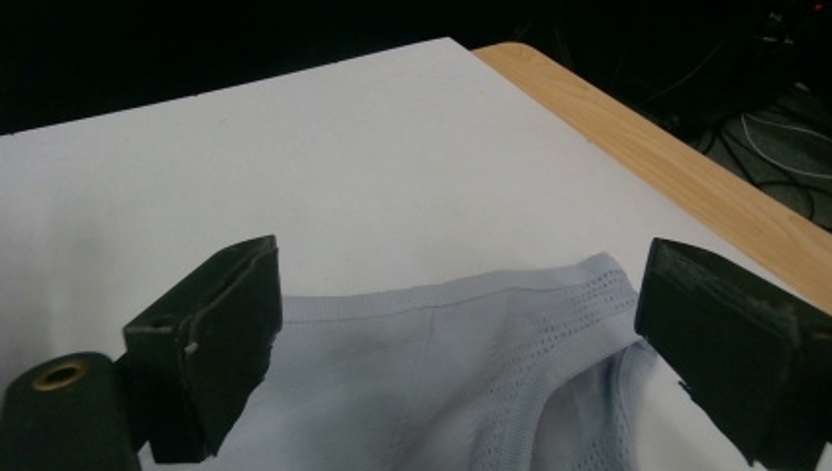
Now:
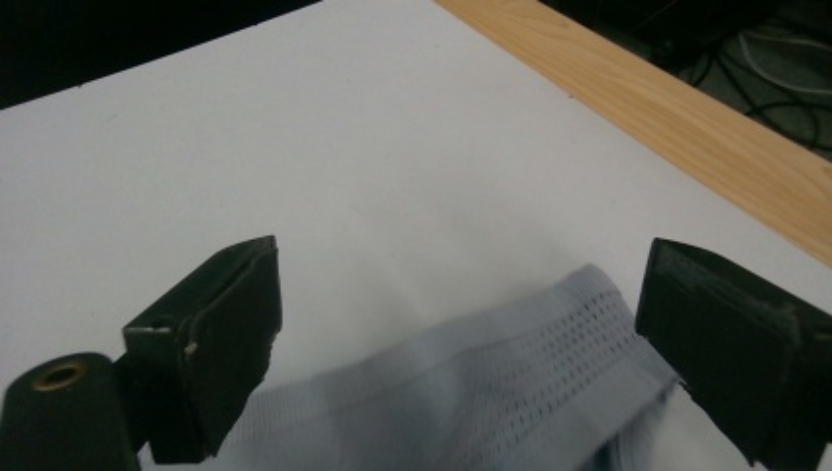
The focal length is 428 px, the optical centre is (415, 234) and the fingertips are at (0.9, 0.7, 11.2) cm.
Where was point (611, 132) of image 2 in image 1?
[619, 170]
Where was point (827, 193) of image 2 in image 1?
[792, 236]
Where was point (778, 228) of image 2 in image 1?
[750, 257]
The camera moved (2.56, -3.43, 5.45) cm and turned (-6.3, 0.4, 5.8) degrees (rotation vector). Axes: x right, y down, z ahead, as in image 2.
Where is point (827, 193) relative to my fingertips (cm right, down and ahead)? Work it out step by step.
Match in image 1: (792, 236)
Lens distortion: small
With the camera's turn undone = (792, 236) rotated by (6.3, -0.4, -5.8) degrees = (787, 151)
Shift in y = 151 - 193 = -42 px
Pixels from centre = 151 - 234 = -83 px
Depth = (focal length * move down - pixels from centre * move ahead) / shift = (428 * (-3.43) - (-83) * 5.45) / (-42) = (-1468.04 - (-452.35)) / (-42) = -1015.69 / (-42) = 24.2 cm
Right of the camera: about 23.5 cm
Down from the camera: about -2.4 cm
From the fingertips = (right, down, depth) - fingertips = (23.5, -2.4, 24.2) - (0.9, 0.7, 11.2) = (22.6, -3.1, 13.0) cm
Between the fingers? no
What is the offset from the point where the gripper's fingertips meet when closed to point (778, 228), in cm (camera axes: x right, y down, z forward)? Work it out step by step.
Match in image 1: (750, 257)
Lens distortion: small
With the camera's turn undone = (750, 257) rotated by (6.3, -0.4, -5.8) degrees = (745, 176)
Shift in y = 176 - 228 = -52 px
Pixels from centre = 176 - 234 = -58 px
Depth = (focal length * move down - pixels from centre * move ahead) / shift = (428 * (-3.43) - (-58) * 5.45) / (-52) = (-1468.04 - (-316.1)) / (-52) = -1151.94 / (-52) = 22.2 cm
Right of the camera: about 19.0 cm
Down from the camera: about -0.3 cm
From the fingertips = (right, down, depth) - fingertips = (19.0, -0.3, 22.2) - (0.9, 0.7, 11.2) = (18.1, -1.0, 11.0) cm
Between the fingers? no
